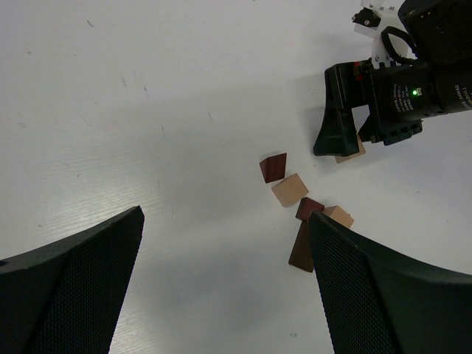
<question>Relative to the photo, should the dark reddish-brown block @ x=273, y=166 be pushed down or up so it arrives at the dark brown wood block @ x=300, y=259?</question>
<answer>Down</answer>
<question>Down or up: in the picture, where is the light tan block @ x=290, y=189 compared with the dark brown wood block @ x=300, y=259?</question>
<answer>Up</answer>
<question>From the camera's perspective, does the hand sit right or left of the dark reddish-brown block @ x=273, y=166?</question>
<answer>Left</answer>
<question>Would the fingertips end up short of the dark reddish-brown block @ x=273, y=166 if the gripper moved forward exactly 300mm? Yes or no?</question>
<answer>No</answer>
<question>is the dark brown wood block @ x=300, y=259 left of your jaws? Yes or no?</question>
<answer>No</answer>
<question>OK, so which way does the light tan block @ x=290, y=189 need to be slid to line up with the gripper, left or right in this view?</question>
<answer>Left</answer>
